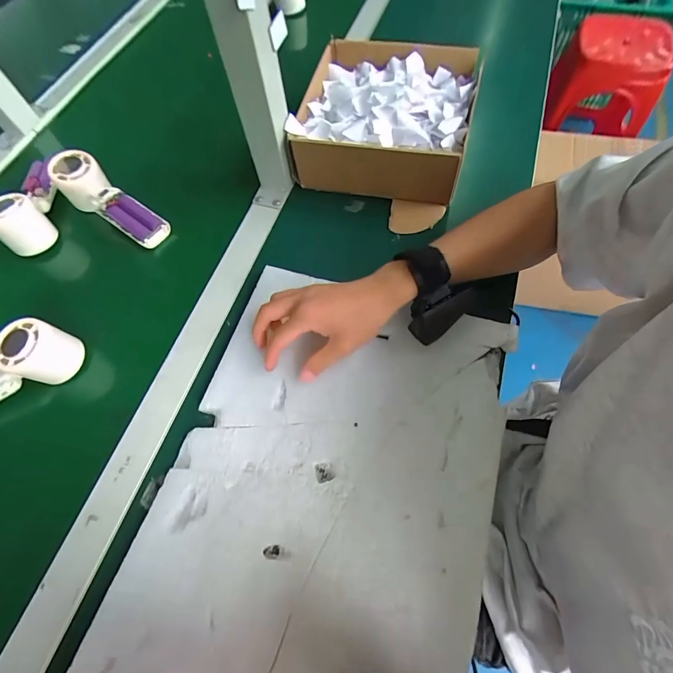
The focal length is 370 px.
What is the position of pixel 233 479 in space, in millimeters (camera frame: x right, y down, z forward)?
(-93, 129, 334)

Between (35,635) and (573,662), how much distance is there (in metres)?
0.430

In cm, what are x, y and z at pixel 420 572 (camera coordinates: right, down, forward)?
(6.7, 18.8, 29.5)

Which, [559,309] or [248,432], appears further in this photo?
[559,309]

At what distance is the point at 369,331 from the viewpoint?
34.5 cm

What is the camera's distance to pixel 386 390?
14.11 inches

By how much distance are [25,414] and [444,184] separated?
53.7 cm

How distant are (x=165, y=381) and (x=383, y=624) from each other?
291 mm

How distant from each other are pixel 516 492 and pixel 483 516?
0.433 ft

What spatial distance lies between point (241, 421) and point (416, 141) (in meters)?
0.363

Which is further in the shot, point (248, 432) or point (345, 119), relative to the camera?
point (345, 119)

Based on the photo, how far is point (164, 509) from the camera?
1.071 feet

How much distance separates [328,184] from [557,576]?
0.472 m

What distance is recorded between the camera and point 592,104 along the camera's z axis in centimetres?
149.1

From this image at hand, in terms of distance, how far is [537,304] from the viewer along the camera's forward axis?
1191 mm

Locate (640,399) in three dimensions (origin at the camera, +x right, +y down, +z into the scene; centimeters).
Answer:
(20.6, 4.3, 25.2)

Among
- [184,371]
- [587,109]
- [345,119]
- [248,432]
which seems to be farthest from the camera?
[587,109]

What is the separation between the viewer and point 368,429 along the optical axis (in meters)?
0.348

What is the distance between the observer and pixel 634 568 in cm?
22.0

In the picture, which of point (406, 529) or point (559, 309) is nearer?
point (406, 529)

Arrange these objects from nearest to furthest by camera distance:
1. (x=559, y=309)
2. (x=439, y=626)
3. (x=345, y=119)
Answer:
(x=439, y=626) → (x=345, y=119) → (x=559, y=309)

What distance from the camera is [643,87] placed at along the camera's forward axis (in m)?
1.064

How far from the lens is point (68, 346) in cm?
39.0
